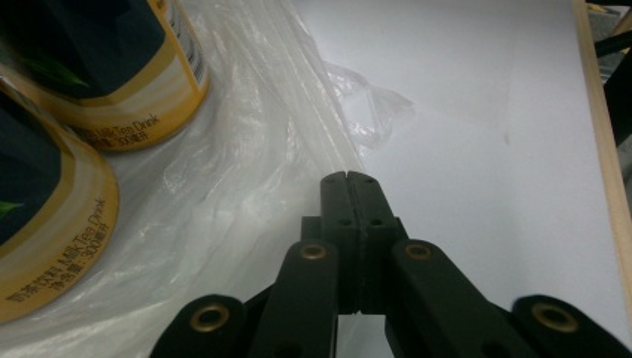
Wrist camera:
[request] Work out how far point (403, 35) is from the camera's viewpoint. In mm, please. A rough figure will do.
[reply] 160
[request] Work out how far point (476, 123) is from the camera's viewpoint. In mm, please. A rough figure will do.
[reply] 136
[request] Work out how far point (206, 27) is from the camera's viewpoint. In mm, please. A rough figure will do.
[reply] 150
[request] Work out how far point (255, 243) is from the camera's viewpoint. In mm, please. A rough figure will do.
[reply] 100
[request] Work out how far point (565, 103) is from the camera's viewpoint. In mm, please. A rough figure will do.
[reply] 142
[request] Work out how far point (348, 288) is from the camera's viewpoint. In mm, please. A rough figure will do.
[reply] 78
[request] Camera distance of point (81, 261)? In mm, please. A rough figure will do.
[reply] 93
